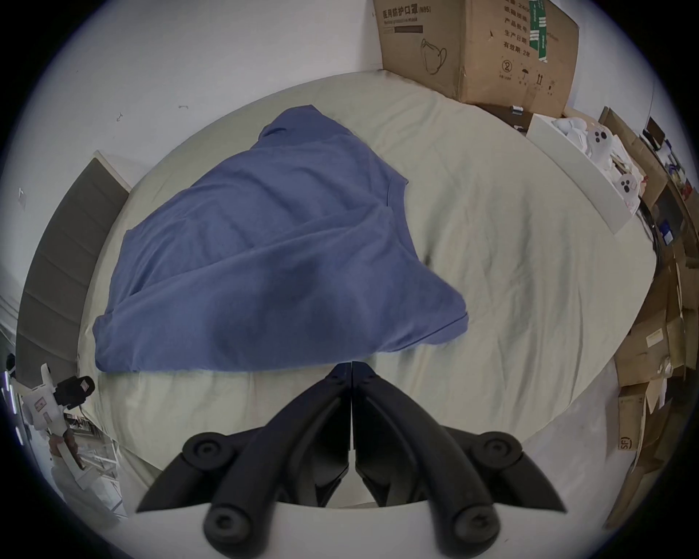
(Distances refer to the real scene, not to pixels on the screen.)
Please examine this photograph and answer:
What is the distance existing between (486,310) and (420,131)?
30.5 cm

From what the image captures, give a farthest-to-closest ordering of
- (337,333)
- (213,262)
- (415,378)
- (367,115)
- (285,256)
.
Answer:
(367,115) > (213,262) > (285,256) > (337,333) > (415,378)

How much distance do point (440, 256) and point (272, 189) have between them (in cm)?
22.2

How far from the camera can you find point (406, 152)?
0.832 feet

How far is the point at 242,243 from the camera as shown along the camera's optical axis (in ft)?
0.73

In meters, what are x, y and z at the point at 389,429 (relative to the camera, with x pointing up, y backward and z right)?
(-0.053, -0.060, 0.014)

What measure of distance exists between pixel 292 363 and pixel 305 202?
17.1 centimetres

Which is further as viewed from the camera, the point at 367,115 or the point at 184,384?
the point at 367,115

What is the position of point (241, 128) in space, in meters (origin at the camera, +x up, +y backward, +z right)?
(0.437, -0.439, -0.313)

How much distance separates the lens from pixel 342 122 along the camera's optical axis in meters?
0.33

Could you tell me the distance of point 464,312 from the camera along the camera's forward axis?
15.0 centimetres

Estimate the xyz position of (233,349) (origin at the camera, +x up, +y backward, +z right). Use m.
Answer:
(-0.065, -0.165, -0.107)

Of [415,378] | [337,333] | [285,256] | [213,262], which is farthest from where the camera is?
[213,262]

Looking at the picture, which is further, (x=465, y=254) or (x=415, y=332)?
(x=465, y=254)

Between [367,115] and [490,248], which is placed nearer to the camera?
[490,248]

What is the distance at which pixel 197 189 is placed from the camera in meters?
0.30

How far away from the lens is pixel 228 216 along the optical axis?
0.832 feet

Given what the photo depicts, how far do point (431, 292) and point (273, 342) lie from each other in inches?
5.44

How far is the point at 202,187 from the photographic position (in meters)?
0.30

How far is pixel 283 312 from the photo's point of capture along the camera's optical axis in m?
0.17

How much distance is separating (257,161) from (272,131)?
0.08 m

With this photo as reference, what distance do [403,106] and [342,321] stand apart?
1.519 feet

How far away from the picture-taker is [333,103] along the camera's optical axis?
0.39m
